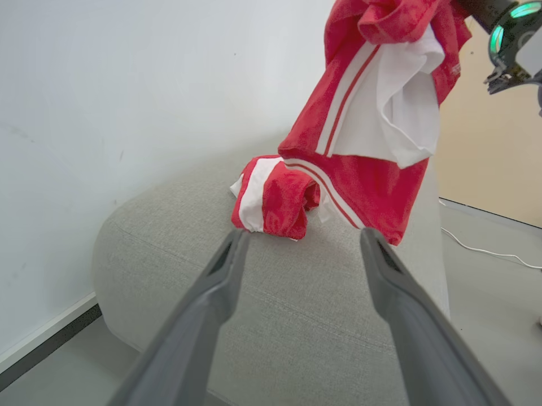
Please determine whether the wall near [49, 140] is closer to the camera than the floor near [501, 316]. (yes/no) yes
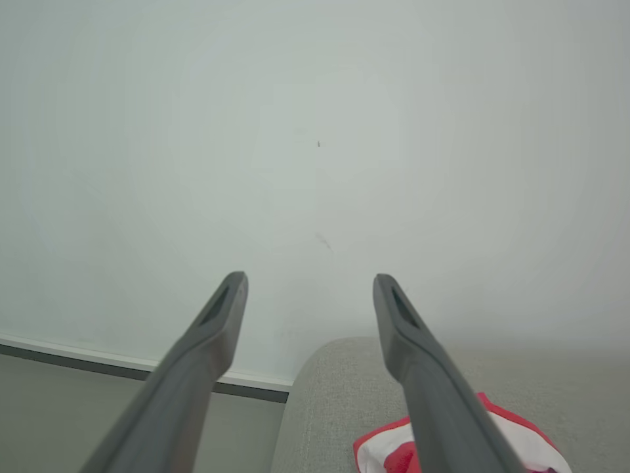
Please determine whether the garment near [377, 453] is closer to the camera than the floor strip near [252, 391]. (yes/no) yes
